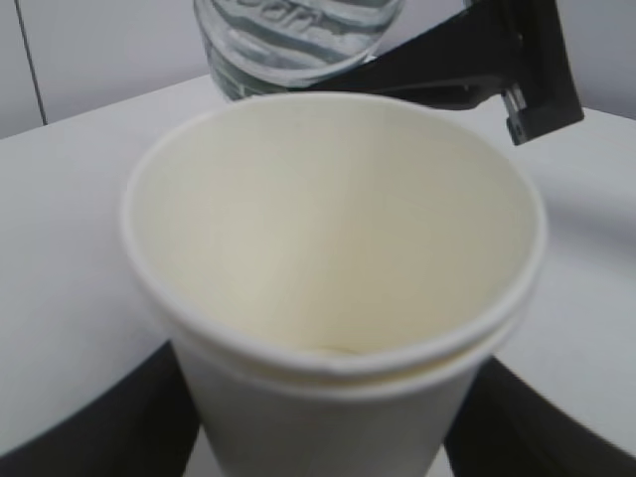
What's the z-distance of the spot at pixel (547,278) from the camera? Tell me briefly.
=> 0.273m or so.
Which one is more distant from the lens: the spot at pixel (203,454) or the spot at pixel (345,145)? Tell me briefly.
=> My answer is the spot at pixel (203,454).
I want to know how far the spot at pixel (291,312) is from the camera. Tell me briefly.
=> Close to 0.148m.
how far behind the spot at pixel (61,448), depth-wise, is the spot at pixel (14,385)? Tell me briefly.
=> The spot at pixel (14,385) is farther by 0.116m.
